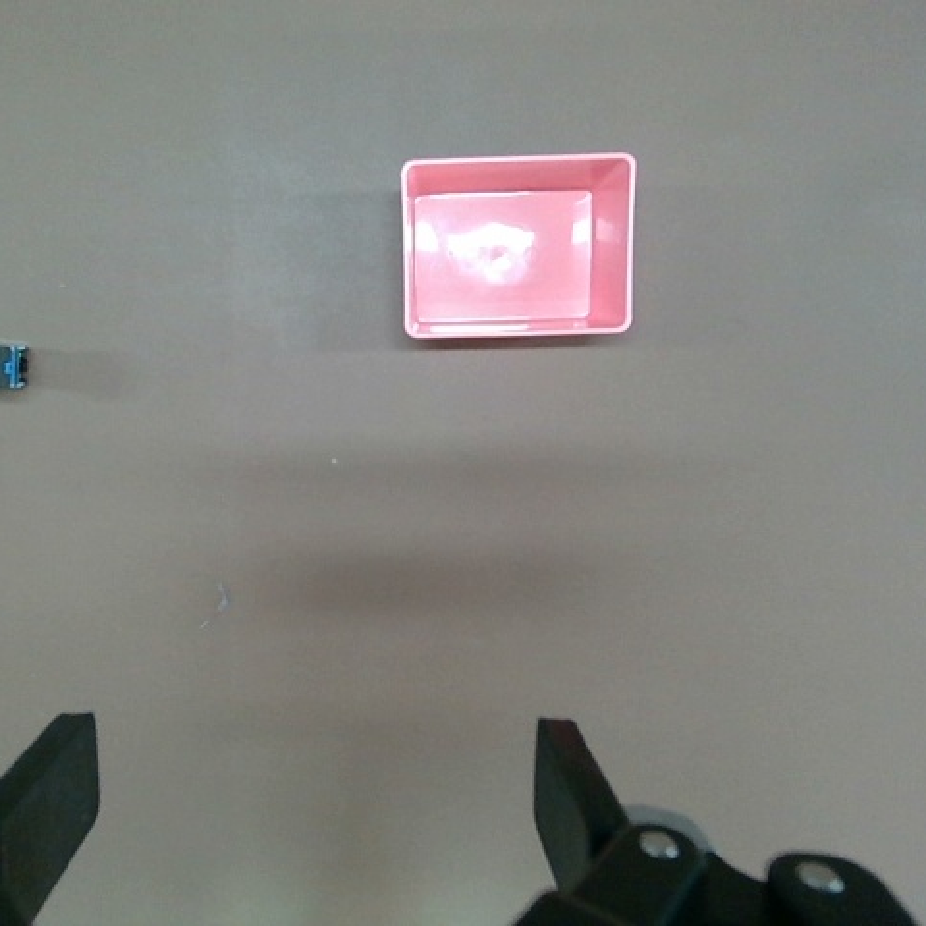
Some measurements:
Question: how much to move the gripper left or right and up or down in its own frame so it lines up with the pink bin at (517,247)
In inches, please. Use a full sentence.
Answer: To center the pink bin at (517,247) on the tool axis, the gripper moves 4.6 in right and 6.7 in up.

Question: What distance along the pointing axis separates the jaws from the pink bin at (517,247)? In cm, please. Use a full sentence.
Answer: The pink bin at (517,247) lies ahead of the gripper tips, along the gripper axis, by 38.8 cm.

